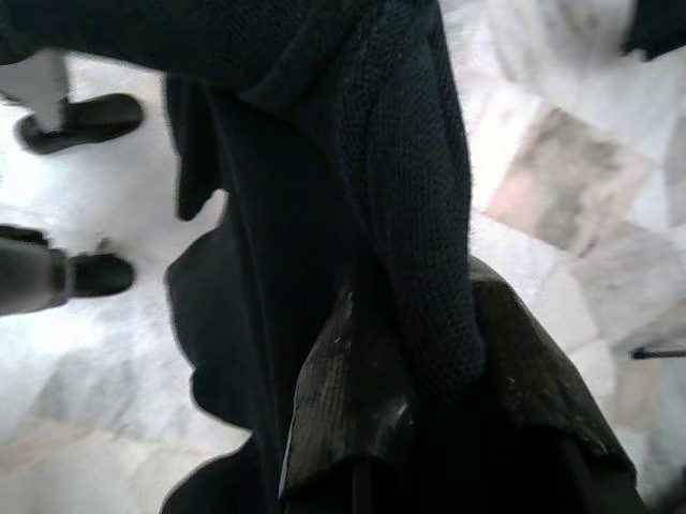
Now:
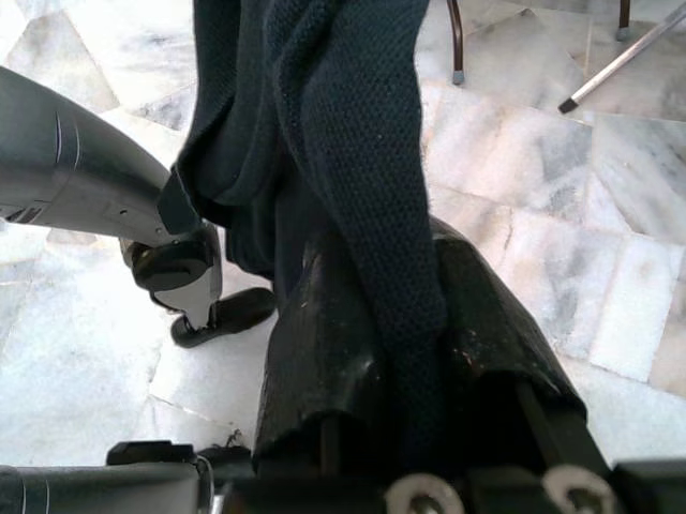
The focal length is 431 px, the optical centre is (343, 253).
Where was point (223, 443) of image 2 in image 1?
[91, 252]
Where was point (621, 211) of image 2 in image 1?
[499, 59]
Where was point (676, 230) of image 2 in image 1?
[540, 85]
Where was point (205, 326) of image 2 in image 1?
[58, 130]
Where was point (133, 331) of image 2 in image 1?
out of view
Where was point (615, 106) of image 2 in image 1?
out of view
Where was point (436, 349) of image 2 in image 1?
on the gripper
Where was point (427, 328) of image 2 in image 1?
on the gripper
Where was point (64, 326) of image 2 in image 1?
out of view
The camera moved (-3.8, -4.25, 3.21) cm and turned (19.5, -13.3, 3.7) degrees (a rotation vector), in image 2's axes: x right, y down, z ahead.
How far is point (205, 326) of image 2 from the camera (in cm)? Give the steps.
In image 1: (58, 130)
Lens distortion: small
Corrected for the turn = (58, 130) rotated by (-19.5, 13.3, -3.7) degrees = (189, 298)
Shift in y = 298 - 326 = -28 px
Pixels from centre = 298 - 253 = 45 px
Depth = (focal length · move down - pixels from centre · move ahead) / shift = (431 · (-4.25) - 45 · 3.21) / (-28) = (-1831.75 - 144.45) / (-28) = -1976.2 / (-28) = 70.6 cm
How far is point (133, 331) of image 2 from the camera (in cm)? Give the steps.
In image 1: out of view, so can't triangulate
Depth ≈ 74.8 cm
